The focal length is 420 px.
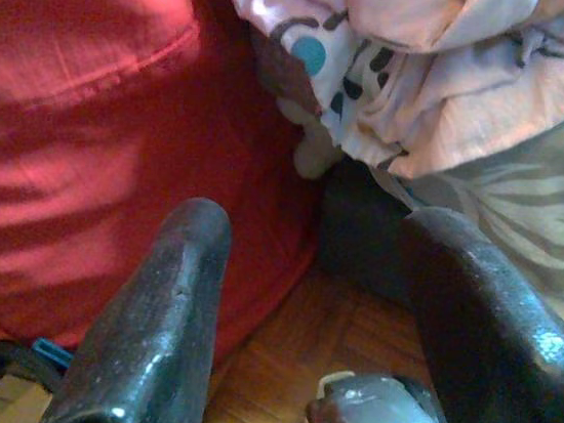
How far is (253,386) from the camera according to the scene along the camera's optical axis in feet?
1.81

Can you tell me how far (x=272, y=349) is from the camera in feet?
1.88

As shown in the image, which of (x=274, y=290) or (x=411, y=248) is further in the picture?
(x=274, y=290)

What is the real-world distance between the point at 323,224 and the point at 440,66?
28.8 cm

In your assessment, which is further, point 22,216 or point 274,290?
point 274,290

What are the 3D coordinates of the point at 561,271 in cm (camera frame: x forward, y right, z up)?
(34.1, 23.4, -5.1)

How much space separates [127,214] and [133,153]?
0.170ft

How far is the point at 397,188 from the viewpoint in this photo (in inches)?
15.49

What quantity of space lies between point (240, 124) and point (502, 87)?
0.743 feet

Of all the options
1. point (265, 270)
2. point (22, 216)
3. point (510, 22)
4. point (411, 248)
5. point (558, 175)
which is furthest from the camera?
point (265, 270)

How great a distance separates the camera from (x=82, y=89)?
221 millimetres

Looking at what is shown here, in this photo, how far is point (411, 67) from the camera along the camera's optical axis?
9.95 inches

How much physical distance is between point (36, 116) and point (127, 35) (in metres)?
0.07

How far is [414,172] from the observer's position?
0.29 metres

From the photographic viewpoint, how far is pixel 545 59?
250mm

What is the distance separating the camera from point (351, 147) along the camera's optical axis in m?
0.34

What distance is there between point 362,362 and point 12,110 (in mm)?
507

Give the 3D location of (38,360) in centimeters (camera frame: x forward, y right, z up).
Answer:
(31.8, -18.9, -11.5)

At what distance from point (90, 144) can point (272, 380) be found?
0.42m

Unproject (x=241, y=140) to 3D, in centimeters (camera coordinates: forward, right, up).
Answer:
(40.4, -4.1, 7.0)

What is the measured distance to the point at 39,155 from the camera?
22.9 cm

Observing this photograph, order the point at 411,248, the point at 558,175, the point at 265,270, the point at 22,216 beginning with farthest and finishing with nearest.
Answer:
the point at 265,270 > the point at 558,175 > the point at 22,216 > the point at 411,248

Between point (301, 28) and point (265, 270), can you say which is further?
point (265, 270)
